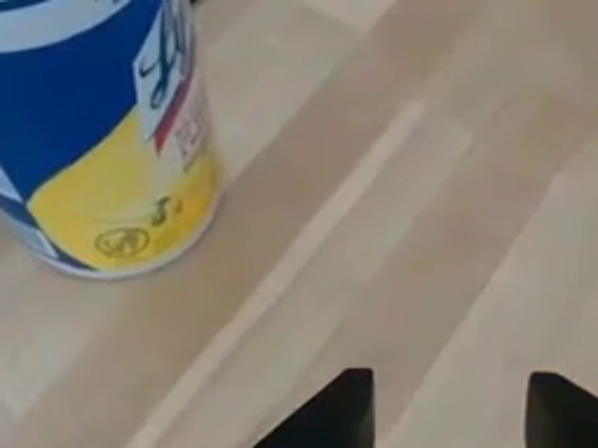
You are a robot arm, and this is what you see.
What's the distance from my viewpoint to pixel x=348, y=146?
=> 42.4 centimeters
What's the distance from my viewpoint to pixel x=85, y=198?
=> 32.1 centimeters
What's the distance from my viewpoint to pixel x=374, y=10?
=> 47.6 centimeters
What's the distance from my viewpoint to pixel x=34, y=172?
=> 30.4 centimeters
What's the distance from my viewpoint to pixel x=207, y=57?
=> 45.9 centimeters
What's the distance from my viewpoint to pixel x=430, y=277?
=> 38.2 centimeters
